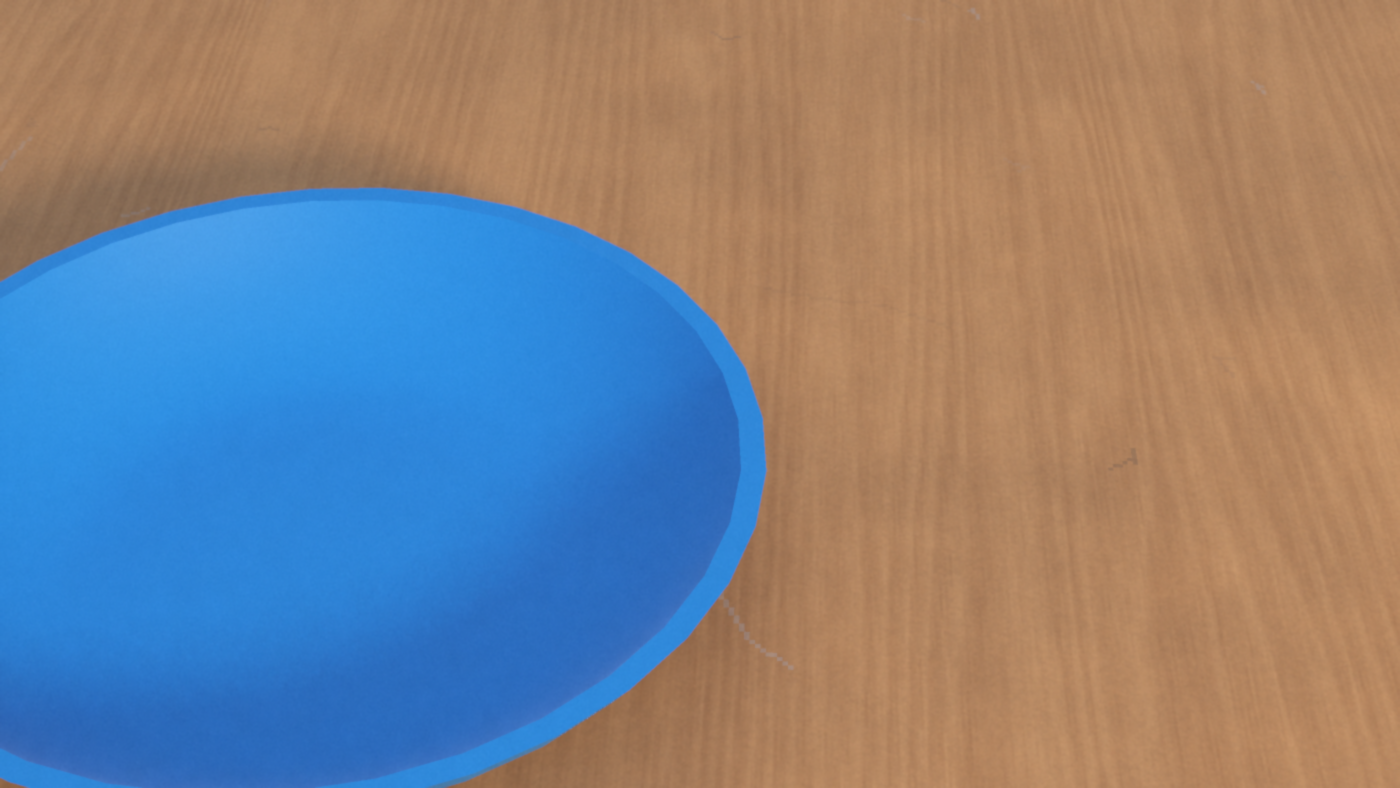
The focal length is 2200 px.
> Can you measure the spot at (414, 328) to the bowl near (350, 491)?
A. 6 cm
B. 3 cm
B
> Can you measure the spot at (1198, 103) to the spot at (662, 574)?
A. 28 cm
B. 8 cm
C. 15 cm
C
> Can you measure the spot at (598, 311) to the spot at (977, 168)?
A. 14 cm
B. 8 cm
B
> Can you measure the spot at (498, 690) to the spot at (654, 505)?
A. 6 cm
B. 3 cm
B
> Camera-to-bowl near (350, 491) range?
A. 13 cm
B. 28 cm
B
